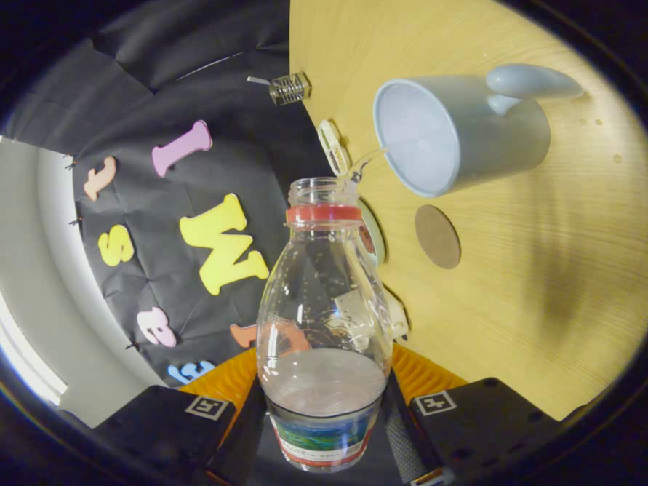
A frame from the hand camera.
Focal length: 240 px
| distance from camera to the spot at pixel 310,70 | 0.455 meters |
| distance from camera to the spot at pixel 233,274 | 0.828 meters |
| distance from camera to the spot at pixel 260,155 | 0.759 meters |
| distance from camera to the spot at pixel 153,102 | 0.689 meters |
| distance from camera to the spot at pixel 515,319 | 0.203 meters |
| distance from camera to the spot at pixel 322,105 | 0.533 meters |
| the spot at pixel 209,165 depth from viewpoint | 0.765 meters |
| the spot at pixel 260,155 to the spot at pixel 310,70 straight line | 0.389 meters |
